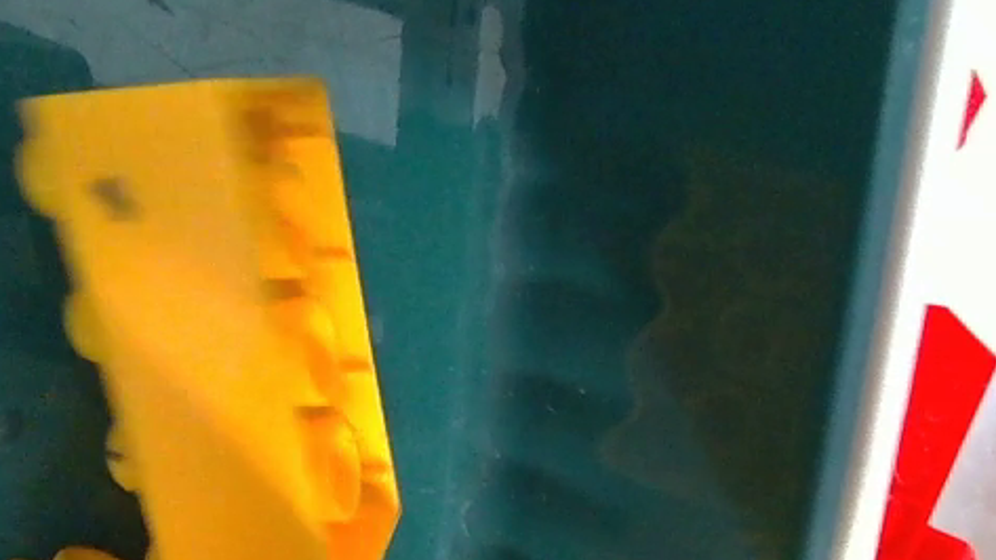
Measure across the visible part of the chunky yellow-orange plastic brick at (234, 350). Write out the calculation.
True size ≈ 3.0 cm
Endpoints: (103, 374), (368, 326)
Apparent size = √((368 − 103)² + (374 − 326)²) = 269 px
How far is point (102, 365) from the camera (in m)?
0.084
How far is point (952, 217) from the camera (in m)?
0.214
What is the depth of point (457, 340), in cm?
13.6
